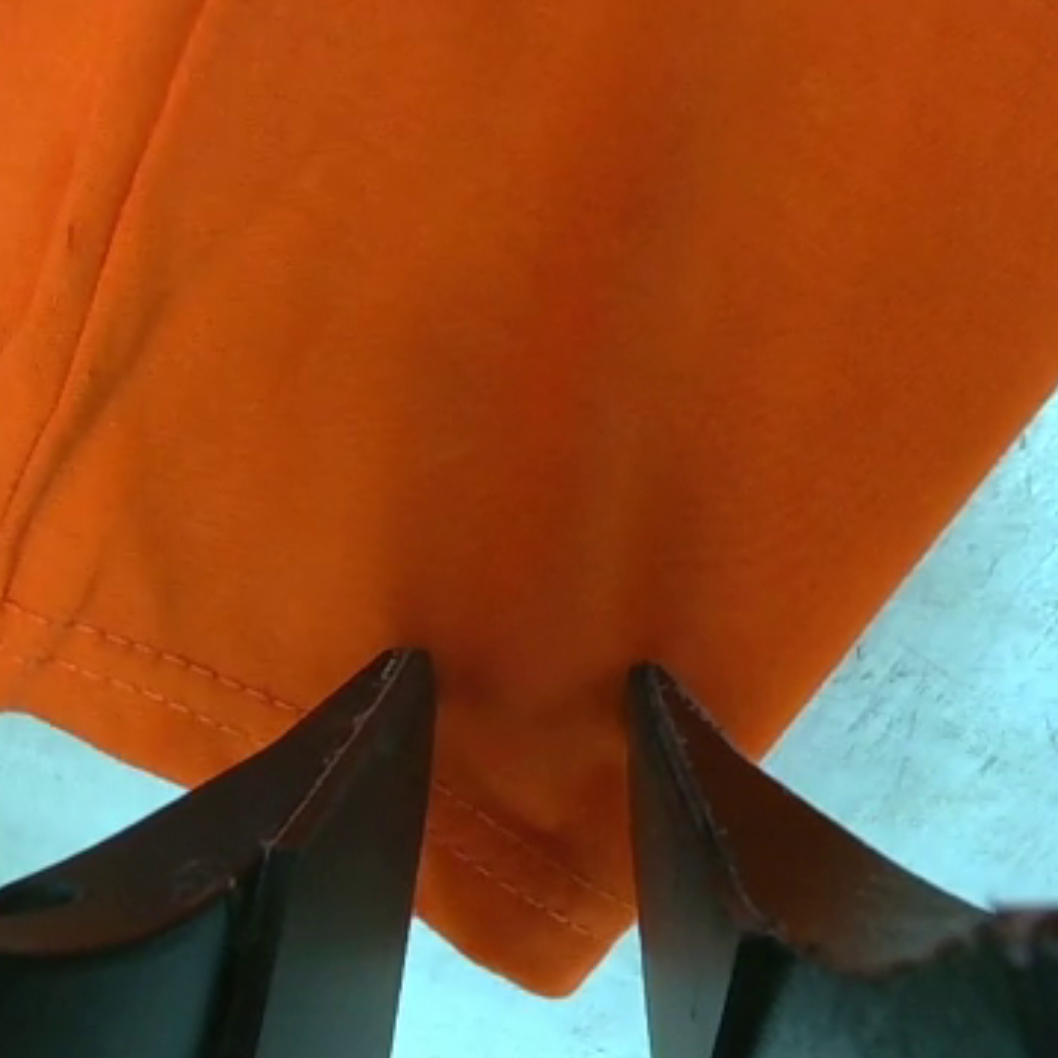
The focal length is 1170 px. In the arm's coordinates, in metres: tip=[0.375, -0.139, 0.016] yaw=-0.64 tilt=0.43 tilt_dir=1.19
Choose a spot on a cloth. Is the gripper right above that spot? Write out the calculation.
Cloth: at (205, 267)
Where the gripper would land: (525, 687)
Offset right in the image: about -0.037 m
Offset up in the image: about 0.053 m
Image right, in the arm's axes = (cos(yaw), sin(yaw)) = (cos(-0.64), sin(-0.64)) = (0.802, -0.597)
Image up, in the arm's axes = (-sin(yaw), cos(yaw)) = (0.597, 0.802)
Move = offset right * image right + offset up * image up = -0.037 * (0.802, -0.597) + 0.053 * (0.597, 0.802) = (0.002, 0.065) m
New position = tip + move = (0.375, -0.139) + (0.002, 0.065) = (0.377, -0.074) m
Length of the move = sqrt(0.002^2 + 0.065^2) = 0.065 m
Lined up (within 0.02 m)? 0.065 >= 0.02, so no
